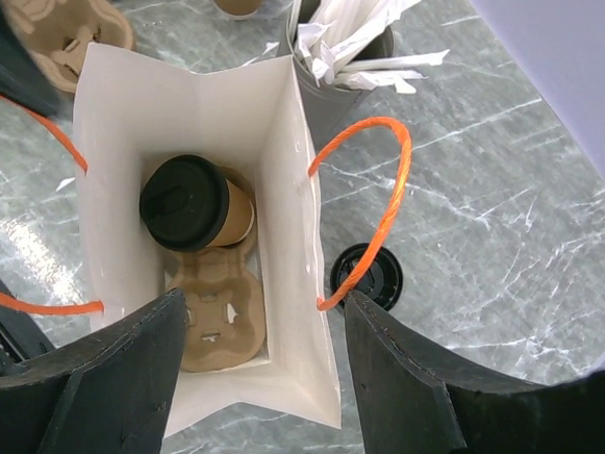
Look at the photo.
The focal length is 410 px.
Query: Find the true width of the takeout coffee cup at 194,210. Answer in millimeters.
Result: The takeout coffee cup at 194,210: about 102 millimeters.
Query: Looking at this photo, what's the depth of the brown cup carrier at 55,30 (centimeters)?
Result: 43.9 centimeters from the camera.
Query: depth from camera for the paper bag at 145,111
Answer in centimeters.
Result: Approximately 26.9 centimeters.
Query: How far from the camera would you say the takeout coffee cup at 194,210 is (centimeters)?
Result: Approximately 35.8 centimeters.
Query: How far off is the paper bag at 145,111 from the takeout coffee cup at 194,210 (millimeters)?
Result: It comes to 107 millimeters.
